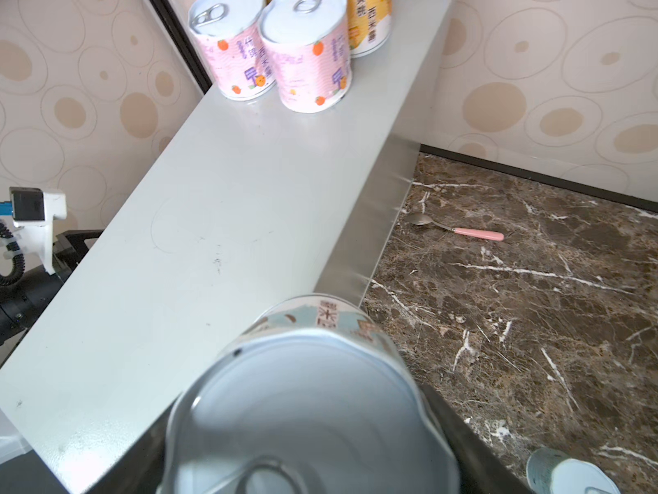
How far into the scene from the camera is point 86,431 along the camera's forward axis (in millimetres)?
181

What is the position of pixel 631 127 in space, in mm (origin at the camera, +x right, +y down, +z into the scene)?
(488, -183, 488)

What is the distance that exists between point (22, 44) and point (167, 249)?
1.964 feet

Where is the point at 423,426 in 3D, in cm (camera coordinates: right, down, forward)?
(2.3, 4.2, 7.1)

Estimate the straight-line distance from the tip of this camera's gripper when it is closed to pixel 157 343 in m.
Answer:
0.161

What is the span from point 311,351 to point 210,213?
0.203m

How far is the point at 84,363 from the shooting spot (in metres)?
0.200

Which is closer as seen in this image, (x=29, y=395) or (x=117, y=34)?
(x=29, y=395)

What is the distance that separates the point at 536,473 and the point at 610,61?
0.554 meters

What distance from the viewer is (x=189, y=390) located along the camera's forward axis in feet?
0.234

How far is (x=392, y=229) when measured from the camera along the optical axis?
577mm

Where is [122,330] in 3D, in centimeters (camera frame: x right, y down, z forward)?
(-16.4, 6.1, 20.6)

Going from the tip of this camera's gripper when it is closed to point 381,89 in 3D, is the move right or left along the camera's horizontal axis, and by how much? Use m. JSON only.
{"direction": "right", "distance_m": 0.057}

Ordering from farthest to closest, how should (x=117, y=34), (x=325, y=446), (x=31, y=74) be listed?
(x=117, y=34) → (x=31, y=74) → (x=325, y=446)

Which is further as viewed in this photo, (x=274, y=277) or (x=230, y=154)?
(x=230, y=154)

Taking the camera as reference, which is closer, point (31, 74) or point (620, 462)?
point (620, 462)

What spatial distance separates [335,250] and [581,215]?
0.582 metres

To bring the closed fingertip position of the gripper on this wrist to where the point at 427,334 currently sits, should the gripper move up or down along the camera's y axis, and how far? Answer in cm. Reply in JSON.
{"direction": "down", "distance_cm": 9.7}

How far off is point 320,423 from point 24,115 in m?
0.785

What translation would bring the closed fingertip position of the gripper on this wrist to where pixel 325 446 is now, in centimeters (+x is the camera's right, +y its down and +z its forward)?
(0.8, -0.3, -2.5)

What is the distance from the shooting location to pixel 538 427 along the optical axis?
1.462ft

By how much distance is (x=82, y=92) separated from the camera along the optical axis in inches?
22.34

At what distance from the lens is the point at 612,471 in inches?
16.53

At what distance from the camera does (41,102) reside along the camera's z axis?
1.675 feet

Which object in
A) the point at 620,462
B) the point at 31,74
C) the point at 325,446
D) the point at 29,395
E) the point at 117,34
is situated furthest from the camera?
the point at 117,34

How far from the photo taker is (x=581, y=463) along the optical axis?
0.378 m

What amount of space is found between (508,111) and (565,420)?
49.6 cm
